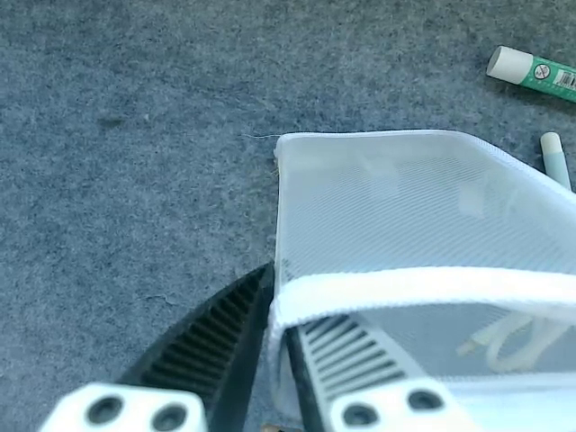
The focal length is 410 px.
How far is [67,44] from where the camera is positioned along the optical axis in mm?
311

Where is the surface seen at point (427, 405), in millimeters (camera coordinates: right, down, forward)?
(25, 35, 75)

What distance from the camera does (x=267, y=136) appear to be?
0.979ft

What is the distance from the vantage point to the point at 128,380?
8.2 centimetres

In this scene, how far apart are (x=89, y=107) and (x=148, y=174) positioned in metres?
0.069

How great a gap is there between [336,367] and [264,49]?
265 millimetres

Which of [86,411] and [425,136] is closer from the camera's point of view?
[86,411]

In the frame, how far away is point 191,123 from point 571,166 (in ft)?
0.896

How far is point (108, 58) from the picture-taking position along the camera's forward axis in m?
0.308

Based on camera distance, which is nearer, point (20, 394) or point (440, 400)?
point (440, 400)

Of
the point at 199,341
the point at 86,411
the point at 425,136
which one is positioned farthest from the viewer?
the point at 425,136

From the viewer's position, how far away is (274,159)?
11.70 inches

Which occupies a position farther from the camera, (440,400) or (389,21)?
(389,21)

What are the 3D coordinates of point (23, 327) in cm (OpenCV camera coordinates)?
(-19.6, 8.1, 30.1)

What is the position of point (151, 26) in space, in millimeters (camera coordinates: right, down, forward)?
(-103, -144, 307)

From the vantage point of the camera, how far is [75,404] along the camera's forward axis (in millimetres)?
72

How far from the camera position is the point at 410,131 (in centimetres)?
28.7

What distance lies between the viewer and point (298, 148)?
0.285 meters

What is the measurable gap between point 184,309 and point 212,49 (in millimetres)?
193

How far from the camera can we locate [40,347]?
0.300 m

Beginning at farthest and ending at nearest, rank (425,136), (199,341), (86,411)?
(425,136) > (199,341) > (86,411)

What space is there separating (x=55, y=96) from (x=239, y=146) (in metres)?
0.147

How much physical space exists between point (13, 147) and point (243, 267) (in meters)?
0.199
